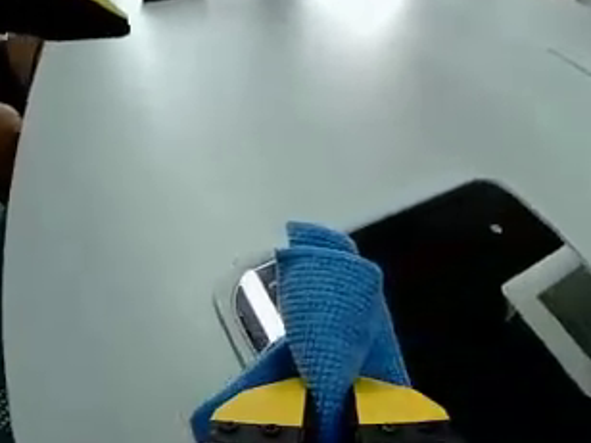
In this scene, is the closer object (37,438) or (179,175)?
(37,438)

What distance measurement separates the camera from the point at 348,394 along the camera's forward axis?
0.315 feet

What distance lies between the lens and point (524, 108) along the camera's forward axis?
0.925 ft

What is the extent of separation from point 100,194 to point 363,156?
150 mm

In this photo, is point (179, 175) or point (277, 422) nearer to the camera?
point (277, 422)

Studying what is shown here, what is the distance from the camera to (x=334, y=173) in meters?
0.216

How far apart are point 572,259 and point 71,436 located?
0.765ft

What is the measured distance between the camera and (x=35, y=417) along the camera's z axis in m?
0.119

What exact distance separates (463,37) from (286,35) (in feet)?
0.673

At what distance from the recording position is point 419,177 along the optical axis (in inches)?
8.44

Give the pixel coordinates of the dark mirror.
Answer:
(553, 405)

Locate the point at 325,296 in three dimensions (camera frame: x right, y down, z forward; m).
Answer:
(0.008, 0.021, 0.110)

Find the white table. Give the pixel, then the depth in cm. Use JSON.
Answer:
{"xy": [304, 98], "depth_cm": 27.3}

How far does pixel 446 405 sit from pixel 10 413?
168mm

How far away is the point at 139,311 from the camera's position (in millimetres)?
156

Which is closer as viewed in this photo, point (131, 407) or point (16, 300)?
point (131, 407)

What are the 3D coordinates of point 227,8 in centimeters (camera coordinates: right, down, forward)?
(-8.5, -25.9, 44.0)

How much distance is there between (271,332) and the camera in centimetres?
14.6

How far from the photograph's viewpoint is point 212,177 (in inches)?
8.43
